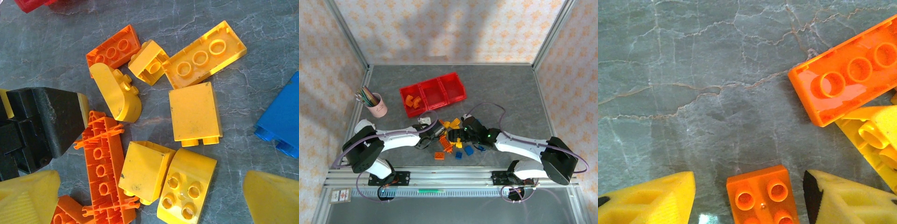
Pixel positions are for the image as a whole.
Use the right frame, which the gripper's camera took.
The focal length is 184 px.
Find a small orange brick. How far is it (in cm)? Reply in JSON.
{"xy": [764, 196], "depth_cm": 9.1}
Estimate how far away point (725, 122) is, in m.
0.10
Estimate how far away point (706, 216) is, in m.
0.10
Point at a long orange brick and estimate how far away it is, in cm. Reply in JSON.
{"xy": [845, 79], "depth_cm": 9.2}
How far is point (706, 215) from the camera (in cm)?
9.9
